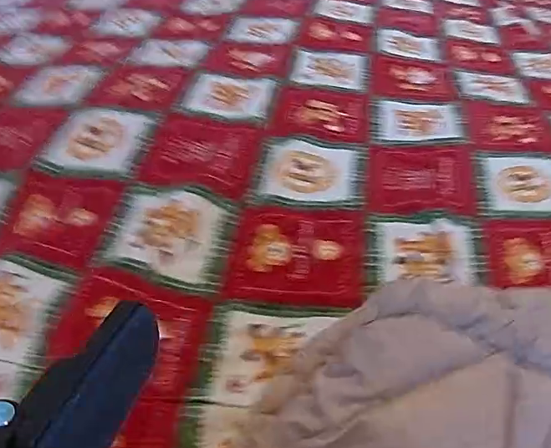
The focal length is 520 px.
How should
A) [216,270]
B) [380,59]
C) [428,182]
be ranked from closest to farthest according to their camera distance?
[216,270] → [428,182] → [380,59]

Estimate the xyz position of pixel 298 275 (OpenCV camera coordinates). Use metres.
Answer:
(0.015, 0.035, 0.350)

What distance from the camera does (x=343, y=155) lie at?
0.447 meters

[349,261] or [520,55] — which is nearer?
[349,261]

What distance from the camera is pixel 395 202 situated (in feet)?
1.315

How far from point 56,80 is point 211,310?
35.1 cm

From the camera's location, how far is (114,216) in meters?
0.372

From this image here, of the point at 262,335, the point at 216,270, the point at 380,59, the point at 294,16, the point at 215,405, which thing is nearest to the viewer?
the point at 215,405

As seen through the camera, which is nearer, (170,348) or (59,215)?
(170,348)

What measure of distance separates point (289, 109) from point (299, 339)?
25.9 cm

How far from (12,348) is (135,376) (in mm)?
226

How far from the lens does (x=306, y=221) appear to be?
0.389 m

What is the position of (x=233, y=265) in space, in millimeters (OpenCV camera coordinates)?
(-29, 29, 354)

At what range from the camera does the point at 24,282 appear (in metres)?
0.320

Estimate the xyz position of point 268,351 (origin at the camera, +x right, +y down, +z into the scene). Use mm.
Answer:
(-6, 77, 305)

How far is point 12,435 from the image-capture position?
0.069 meters

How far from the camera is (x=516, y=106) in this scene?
51.5 centimetres

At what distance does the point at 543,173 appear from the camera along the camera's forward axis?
42.5 cm

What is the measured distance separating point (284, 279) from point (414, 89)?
30.1 centimetres

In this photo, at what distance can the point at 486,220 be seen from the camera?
38.2 centimetres

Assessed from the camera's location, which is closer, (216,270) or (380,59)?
(216,270)

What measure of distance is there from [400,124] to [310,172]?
0.395ft

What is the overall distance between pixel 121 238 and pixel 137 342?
0.263m
